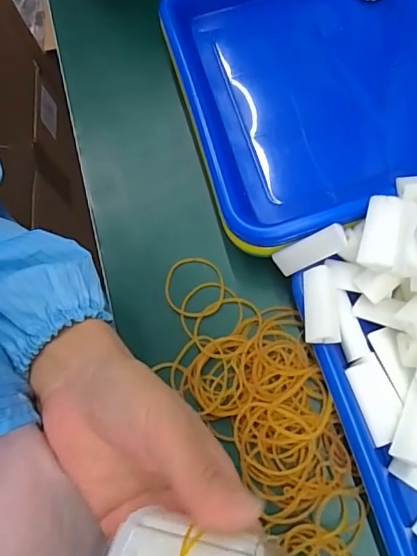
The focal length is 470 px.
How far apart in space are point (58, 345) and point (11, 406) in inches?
1.61

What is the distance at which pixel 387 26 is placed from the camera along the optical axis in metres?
0.383

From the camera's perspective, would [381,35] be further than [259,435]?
Yes

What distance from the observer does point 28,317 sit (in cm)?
27.4

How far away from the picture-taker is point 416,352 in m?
0.262

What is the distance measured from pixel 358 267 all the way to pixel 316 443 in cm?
11.0

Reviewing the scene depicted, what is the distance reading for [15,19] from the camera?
2.185 ft

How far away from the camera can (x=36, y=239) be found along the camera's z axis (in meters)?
0.311

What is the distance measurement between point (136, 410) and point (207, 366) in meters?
0.109

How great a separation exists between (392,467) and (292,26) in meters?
0.358

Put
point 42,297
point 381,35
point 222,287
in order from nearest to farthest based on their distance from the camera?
point 42,297, point 222,287, point 381,35

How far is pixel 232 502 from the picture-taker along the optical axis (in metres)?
0.185

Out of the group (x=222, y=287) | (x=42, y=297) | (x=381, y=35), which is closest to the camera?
(x=42, y=297)

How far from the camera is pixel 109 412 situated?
0.721 ft

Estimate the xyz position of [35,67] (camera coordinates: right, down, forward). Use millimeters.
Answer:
(-254, -316, 707)

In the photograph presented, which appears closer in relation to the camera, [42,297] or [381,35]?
[42,297]

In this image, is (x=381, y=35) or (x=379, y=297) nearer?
(x=379, y=297)

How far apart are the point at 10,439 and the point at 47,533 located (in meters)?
0.049

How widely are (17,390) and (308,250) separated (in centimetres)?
17.4

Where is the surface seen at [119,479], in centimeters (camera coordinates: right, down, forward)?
(-4.1, 9.5, 24.2)

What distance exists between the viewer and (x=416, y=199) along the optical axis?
264mm

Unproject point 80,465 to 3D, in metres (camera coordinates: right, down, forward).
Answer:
(-0.059, 0.088, 0.244)

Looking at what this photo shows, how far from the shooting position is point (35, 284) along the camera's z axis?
0.927 feet
